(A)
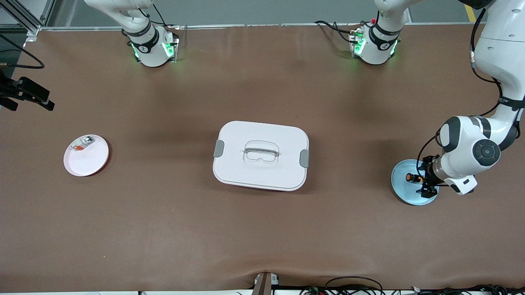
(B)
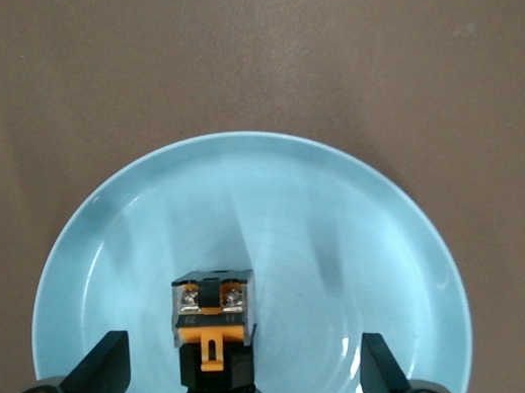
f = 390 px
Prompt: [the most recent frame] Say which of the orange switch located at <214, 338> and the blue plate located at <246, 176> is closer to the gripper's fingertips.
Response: orange switch

